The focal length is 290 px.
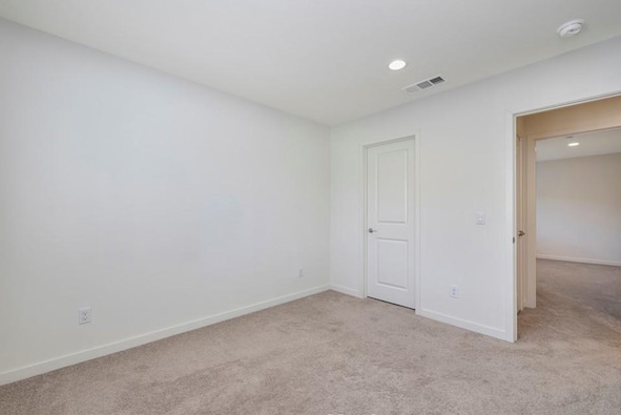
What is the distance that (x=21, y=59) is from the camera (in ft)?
6.76

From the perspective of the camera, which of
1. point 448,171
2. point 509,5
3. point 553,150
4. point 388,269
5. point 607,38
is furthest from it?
point 553,150

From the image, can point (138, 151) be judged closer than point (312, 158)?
Yes

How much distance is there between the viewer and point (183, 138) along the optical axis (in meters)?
2.85

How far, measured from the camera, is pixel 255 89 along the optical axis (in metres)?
3.08

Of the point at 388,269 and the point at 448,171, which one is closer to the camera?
the point at 448,171

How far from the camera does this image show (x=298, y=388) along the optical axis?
1966 mm

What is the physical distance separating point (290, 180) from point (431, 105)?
1.87 meters

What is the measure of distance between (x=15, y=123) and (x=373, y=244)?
3604mm

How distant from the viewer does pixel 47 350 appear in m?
2.17

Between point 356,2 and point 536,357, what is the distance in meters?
2.91

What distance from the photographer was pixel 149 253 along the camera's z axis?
2644 mm

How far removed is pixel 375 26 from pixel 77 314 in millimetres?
3060

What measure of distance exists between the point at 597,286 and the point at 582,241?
2664 mm

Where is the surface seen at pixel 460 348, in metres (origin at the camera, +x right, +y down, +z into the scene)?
(1.28, 1.19, 2.50)

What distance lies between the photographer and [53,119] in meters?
2.17

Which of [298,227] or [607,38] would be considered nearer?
[607,38]

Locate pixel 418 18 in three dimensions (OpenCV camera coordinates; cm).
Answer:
(72, -126, 194)

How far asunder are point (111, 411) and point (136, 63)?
8.54 feet

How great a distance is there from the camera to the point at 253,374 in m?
2.13

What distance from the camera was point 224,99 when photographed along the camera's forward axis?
3.17 metres

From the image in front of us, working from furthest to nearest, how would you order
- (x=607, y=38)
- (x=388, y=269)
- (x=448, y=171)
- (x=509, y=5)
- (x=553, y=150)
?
(x=553, y=150), (x=388, y=269), (x=448, y=171), (x=607, y=38), (x=509, y=5)

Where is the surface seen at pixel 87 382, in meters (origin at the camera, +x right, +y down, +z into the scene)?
(-1.52, 1.20, 2.04)
